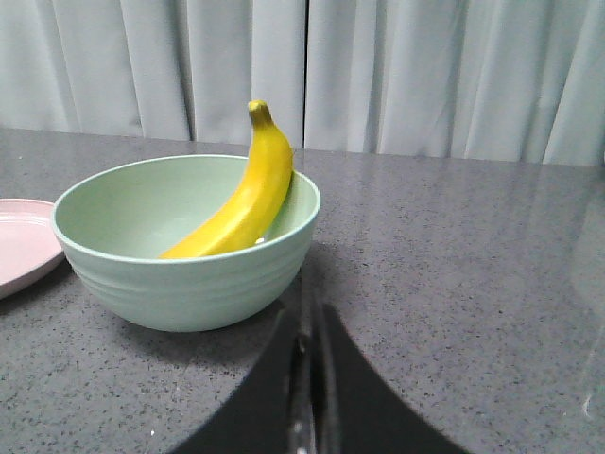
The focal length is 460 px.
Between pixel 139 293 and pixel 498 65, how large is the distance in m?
0.616

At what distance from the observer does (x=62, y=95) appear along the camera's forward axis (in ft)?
2.651

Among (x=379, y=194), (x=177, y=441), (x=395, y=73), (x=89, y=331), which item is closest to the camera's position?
(x=177, y=441)

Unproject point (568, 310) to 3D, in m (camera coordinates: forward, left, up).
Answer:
(0.399, -0.228, -0.080)

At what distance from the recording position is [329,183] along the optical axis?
649 mm

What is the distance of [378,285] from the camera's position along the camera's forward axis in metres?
0.426

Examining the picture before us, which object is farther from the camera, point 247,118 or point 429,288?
point 247,118

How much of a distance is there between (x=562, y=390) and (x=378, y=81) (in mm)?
533

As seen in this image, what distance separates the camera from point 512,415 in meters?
0.297

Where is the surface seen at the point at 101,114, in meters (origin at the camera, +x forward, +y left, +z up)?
(0.817, 0.345, 0.176)

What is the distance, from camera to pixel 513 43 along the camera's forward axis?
66.9 centimetres

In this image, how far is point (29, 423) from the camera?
0.283 metres

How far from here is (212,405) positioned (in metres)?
0.299

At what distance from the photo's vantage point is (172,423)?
28.6cm

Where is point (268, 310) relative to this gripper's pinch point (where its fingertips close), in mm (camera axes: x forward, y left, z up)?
(270, 29, -47)

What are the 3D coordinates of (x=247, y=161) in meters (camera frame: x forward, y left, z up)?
(0.404, 0.046, 0.048)

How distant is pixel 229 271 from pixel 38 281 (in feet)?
0.763

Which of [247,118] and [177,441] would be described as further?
[247,118]

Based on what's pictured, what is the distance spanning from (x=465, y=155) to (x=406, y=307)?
44.0 cm

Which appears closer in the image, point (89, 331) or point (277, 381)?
point (277, 381)

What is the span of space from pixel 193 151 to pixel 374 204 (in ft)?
1.082

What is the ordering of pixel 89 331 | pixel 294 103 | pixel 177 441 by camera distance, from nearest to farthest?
pixel 177 441 → pixel 89 331 → pixel 294 103

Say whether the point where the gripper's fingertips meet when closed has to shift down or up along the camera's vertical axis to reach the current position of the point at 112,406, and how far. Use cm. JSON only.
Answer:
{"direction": "down", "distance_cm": 8.8}

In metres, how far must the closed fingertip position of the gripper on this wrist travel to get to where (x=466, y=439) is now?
0.216

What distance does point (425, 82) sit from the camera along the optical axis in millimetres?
711

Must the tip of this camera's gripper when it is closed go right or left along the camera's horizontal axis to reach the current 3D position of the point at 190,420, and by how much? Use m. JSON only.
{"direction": "left", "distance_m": 0.070}

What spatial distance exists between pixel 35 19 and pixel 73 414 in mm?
697
